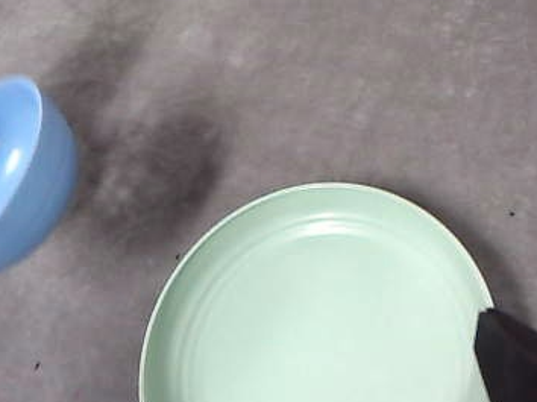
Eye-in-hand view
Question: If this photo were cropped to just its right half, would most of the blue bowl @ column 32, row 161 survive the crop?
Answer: no

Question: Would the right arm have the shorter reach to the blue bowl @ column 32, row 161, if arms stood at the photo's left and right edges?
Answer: no

